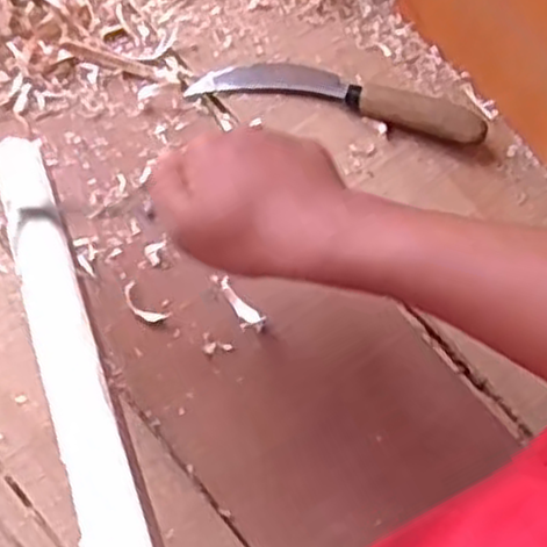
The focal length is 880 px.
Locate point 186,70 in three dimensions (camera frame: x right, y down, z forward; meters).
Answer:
(-0.063, -0.147, 0.643)

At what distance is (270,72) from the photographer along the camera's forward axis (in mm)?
639

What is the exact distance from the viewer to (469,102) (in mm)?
644

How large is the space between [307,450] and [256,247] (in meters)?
0.164

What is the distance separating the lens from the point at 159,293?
57.9 cm

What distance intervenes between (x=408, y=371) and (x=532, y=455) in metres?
0.117

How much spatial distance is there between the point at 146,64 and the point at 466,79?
0.232m

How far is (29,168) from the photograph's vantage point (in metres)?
0.504

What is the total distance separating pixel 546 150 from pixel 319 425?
0.252 m

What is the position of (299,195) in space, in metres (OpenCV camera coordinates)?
(0.013, -0.040, 0.453)

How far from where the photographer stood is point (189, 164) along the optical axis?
482 mm

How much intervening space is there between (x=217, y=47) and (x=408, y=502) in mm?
350

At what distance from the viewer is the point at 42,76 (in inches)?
24.90

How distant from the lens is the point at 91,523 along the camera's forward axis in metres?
0.342

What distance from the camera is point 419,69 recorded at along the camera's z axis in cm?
65.0

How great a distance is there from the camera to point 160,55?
25.48 inches

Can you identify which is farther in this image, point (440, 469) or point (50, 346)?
point (440, 469)

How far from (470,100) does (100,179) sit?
0.273 metres

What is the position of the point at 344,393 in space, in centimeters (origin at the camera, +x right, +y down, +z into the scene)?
(4.6, 7.8, 56.5)
